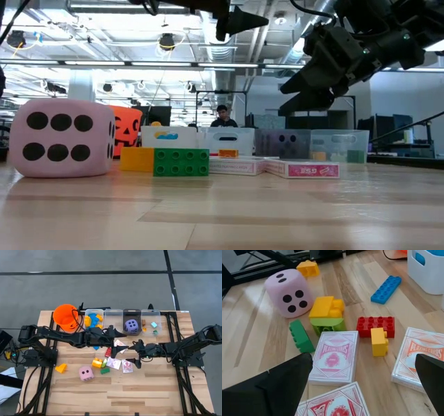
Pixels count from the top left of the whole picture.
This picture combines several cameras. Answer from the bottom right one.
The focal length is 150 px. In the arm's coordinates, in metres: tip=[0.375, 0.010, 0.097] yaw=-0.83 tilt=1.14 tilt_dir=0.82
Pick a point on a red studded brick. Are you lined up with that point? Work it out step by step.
Red studded brick: at (375, 325)
Spot straight below the gripper: (374, 408)
Error right in the picture ≈ 0.017 m
Error up in the picture ≈ 0.127 m
Picture right, in the arm's axes = (cos(yaw), sin(yaw)) = (cos(-0.83), sin(-0.83)) = (0.675, -0.738)
Picture up, in the arm's axes = (-sin(yaw), cos(yaw)) = (0.738, 0.675)
Move = error right · picture right + error up · picture up = 0.017 · (0.675, -0.738) + 0.127 · (0.738, 0.675) = (0.105, 0.073) m
Goal = tip + move = (0.375, 0.010) + (0.105, 0.073) = (0.480, 0.083) m
Length of the move = √(0.105² + 0.073²) = 0.128 m
Lined up (within 0.02 m)? 0.128 ≥ 0.02, so no
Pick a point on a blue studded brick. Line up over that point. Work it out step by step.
Blue studded brick: at (386, 289)
Spot straight below the gripper: (374, 408)
Error right in the picture ≈ 0.055 m
Error up in the picture ≈ 0.240 m
Picture right, in the arm's axes = (cos(yaw), sin(yaw)) = (cos(-0.83), sin(-0.83)) = (0.675, -0.738)
Picture up, in the arm's axes = (-sin(yaw), cos(yaw)) = (0.738, 0.675)
Move = error right · picture right + error up · picture up = 0.055 · (0.675, -0.738) + 0.240 · (0.738, 0.675) = (0.214, 0.121) m
Goal = tip + move = (0.375, 0.010) + (0.214, 0.121) = (0.589, 0.131) m
Length of the move = √(0.214² + 0.121²) = 0.246 m
Lined up before the move (within 0.02 m)? 0.246 ≥ 0.02, so no
